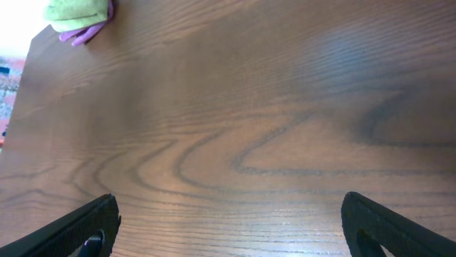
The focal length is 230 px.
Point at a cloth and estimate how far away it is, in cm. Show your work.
Pixel: (70, 14)
Edges: (44, 16), (107, 16)
Apparent size = 107 - 44 = 63 px
Real size ≈ 13.5 cm
Depth = focal length * real size / apparent size = 230 * 13.5 / 63 = 49.3 cm
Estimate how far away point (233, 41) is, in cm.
32.7
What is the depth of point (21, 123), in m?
0.725
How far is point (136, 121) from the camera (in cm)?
40.4
